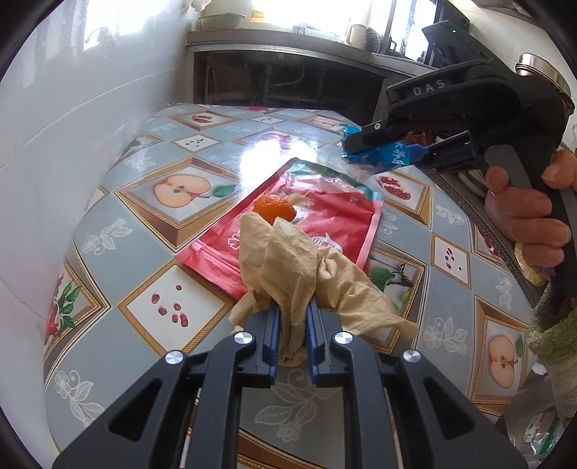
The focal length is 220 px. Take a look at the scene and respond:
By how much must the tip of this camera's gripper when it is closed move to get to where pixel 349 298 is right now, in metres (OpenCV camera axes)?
(0.034, -0.005, -0.015)

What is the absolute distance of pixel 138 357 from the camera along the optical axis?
0.11 metres

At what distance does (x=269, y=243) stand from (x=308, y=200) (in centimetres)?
14.3

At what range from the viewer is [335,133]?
446 mm

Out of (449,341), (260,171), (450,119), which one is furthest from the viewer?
(260,171)

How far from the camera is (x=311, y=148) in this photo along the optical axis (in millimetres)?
358

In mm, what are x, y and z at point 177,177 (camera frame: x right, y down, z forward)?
(-138, -82, 244)

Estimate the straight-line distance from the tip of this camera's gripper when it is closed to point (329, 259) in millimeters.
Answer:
36

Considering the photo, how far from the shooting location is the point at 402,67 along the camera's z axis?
64.9 centimetres

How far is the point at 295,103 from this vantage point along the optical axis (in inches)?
48.85

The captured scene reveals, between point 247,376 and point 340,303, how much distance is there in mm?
68

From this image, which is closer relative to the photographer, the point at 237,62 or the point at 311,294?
the point at 311,294

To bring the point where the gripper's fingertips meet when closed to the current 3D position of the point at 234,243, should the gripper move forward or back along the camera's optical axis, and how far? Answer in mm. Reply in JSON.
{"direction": "forward", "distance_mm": 56}

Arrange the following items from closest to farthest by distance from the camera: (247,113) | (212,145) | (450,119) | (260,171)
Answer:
1. (450,119)
2. (260,171)
3. (212,145)
4. (247,113)

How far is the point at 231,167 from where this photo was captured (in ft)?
0.91

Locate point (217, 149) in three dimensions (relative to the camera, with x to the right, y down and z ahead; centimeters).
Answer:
(-11.0, -14.5, 31.2)

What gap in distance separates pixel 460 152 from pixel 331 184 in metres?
0.15

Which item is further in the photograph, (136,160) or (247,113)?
(247,113)

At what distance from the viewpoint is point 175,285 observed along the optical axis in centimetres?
15.0

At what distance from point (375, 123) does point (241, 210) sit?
0.15 metres

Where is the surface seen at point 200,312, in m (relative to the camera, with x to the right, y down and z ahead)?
(-0.061, 0.049, 0.140)

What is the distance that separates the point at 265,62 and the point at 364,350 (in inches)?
51.25

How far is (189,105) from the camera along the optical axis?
479 millimetres

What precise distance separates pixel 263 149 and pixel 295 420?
344 mm

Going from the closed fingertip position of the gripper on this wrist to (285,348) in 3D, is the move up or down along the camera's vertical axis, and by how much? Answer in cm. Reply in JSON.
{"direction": "down", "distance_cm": 1.9}

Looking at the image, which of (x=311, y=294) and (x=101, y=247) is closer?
(x=311, y=294)

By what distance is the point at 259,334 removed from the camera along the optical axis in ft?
0.27
